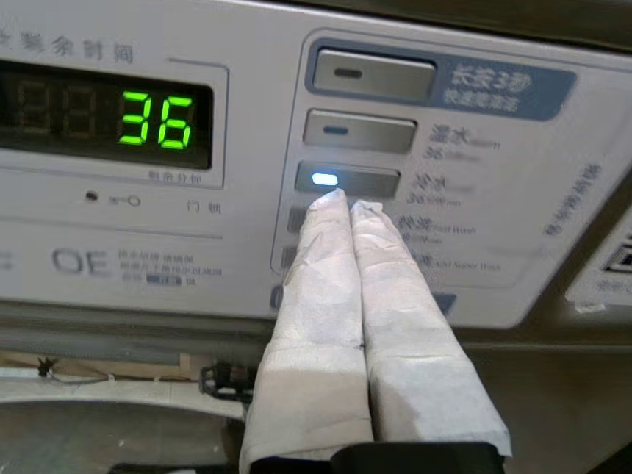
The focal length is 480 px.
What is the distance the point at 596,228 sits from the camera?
15.1cm

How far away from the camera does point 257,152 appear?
122mm

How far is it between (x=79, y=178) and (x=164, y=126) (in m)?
0.030

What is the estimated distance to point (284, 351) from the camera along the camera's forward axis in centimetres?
8.3

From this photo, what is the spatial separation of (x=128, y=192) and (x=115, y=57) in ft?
0.121

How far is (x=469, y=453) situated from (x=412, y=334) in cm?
2.6

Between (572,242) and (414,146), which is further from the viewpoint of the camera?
(572,242)

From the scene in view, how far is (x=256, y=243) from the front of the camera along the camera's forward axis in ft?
0.470

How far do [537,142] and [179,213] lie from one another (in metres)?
0.098

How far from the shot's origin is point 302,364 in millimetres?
82

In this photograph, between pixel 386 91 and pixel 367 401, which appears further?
pixel 386 91

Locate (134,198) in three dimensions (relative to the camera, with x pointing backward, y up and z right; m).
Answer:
(-0.129, 0.011, -0.050)

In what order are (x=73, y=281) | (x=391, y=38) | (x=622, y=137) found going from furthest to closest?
1. (x=73, y=281)
2. (x=622, y=137)
3. (x=391, y=38)

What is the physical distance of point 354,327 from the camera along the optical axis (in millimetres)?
93

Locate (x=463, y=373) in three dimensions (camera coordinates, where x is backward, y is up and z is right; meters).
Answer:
(-0.083, -0.024, 0.025)

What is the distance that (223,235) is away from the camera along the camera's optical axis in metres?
0.140

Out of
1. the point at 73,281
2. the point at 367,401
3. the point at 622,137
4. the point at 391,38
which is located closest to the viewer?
the point at 367,401

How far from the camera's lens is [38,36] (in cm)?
10.0

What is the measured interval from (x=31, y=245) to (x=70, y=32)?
0.069 m

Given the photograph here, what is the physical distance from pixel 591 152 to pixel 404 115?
0.175 ft

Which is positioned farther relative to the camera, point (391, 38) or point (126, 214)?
point (126, 214)

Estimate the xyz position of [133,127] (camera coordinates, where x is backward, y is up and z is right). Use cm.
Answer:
(-11.5, 2.7, -4.5)

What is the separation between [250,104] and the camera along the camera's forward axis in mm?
113
